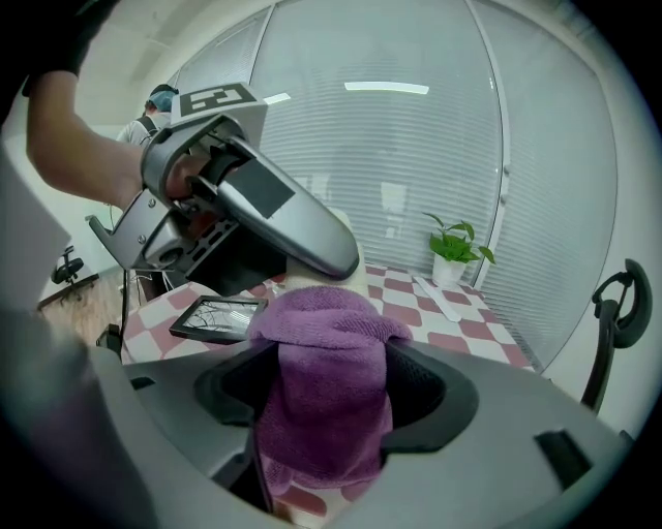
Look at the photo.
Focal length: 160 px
[request] So how far away from us is the dark framed panel at (218,316) in this picture? No need to be exact. Tell me briefly.
[reply] From the viewpoint of this photo, the dark framed panel at (218,316) is 9 in away.
[request] How far is pixel (421,213) from where the picture was taken? No need to be exact. Tell me briefly.
[reply] Pixel (421,213) appears at a camera distance of 19 in.
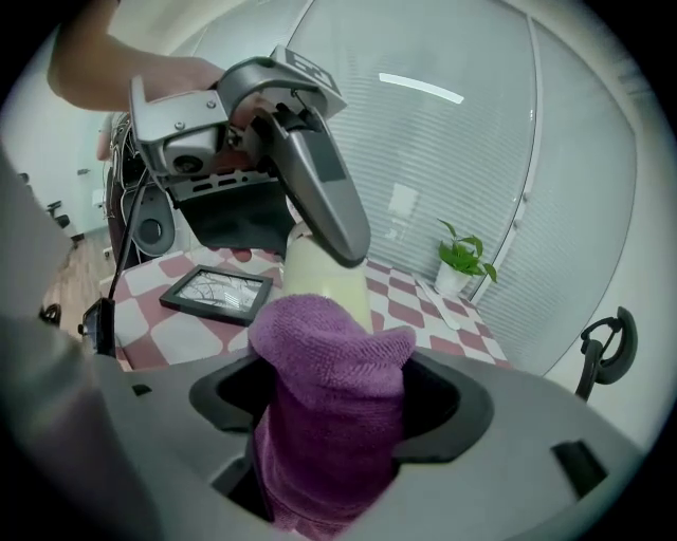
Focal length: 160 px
[request] So how far away from us is the container at (326,277) in this picture? No need to be exact. Tell me briefly.
[reply] From the viewpoint of this photo, the container at (326,277) is 3 in away.
[request] How far is pixel (405,149) from where the picture was taken? No need to be exact. Tell me briefly.
[reply] Pixel (405,149) appears at a camera distance of 18 in.
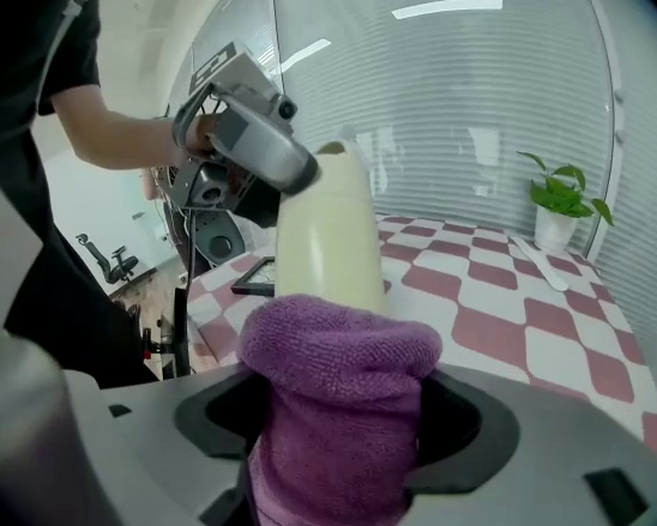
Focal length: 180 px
[request] So how far away from us is pixel (314,174) in this picture? No need to be exact. Tell me briefly.
[reply] From the viewpoint of this photo, pixel (314,174) is 3 in away.
[request] How far is pixel (460,259) from where the picture was taken? No need to be exact. Tell me briefly.
[reply] Pixel (460,259) appears at a camera distance of 11 in.
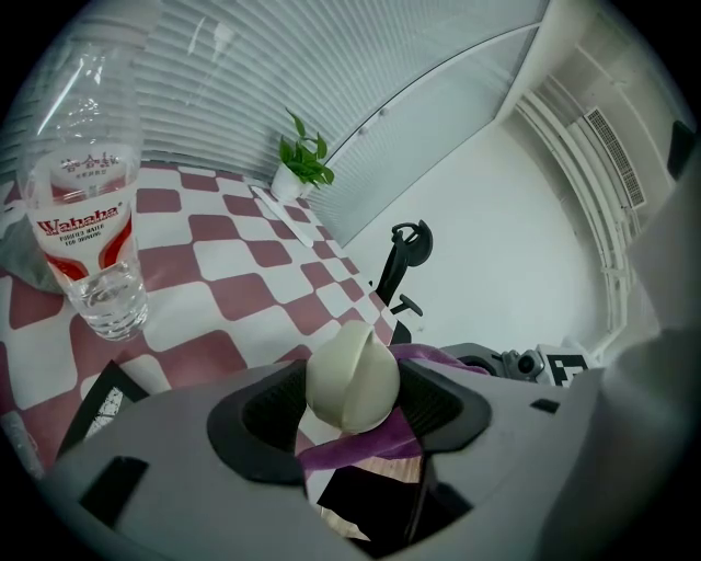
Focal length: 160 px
[request] So how far away from us is the drink container at (351,378) in this picture? No need to be exact. Tell me briefly.
[reply] From the viewpoint of this photo, the drink container at (351,378) is 4 in away.
[request] How far is the checkered table at (209,296) from where the picture was taken? No need to be exact. Tell me briefly.
[reply] The checkered table at (209,296) appears at a camera distance of 7 in.
